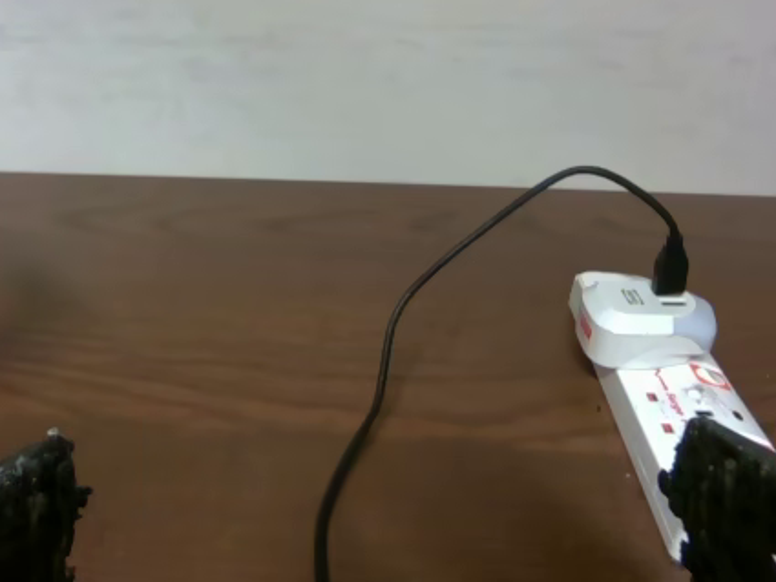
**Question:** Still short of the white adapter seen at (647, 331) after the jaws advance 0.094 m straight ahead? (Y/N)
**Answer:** Y.

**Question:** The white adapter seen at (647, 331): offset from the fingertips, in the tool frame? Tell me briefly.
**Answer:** Go 0.152 m right, 0.089 m down and 0.203 m forward.

